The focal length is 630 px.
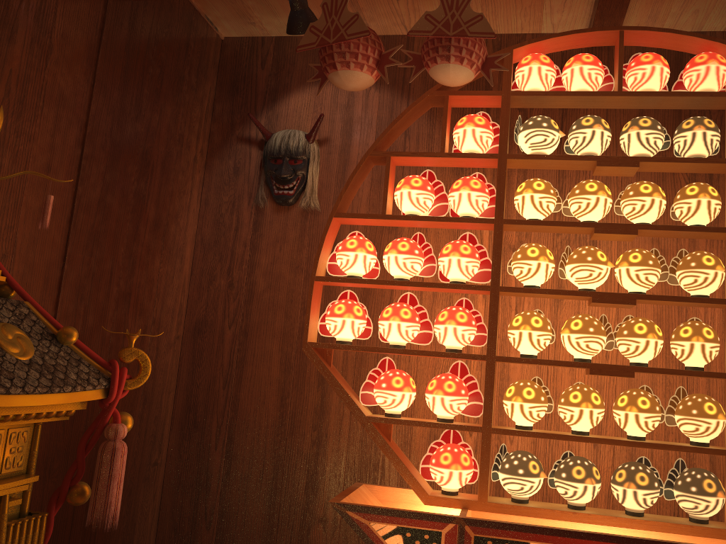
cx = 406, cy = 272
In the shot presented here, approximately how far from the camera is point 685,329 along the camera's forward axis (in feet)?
6.20

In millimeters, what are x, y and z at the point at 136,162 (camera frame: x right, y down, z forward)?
(-1035, -419, 2399)

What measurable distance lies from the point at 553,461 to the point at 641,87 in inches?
56.3

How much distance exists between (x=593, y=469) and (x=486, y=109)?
159 cm

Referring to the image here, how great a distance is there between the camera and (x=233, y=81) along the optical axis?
2.98m

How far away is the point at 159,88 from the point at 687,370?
220 centimetres

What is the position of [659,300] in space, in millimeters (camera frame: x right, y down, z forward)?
(770, 87, 1910)

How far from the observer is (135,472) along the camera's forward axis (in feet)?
8.21

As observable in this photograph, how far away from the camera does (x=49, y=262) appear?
1.98 m

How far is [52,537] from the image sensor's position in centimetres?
206

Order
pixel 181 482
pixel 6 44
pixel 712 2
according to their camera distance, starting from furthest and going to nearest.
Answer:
1. pixel 181 482
2. pixel 712 2
3. pixel 6 44

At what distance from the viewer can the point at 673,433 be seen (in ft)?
7.94

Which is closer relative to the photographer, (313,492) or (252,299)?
(313,492)

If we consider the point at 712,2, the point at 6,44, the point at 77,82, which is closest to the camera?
the point at 6,44

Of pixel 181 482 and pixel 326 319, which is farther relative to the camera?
pixel 181 482

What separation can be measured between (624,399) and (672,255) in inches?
34.7

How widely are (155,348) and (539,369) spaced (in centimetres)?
158

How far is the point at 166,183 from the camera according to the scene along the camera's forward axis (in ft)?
8.58

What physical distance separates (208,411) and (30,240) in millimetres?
1126

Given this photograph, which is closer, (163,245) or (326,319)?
(326,319)

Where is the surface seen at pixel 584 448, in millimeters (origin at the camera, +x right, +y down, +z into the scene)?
(698, 692, 2461)

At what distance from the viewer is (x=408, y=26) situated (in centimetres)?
280

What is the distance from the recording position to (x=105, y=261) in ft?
7.39
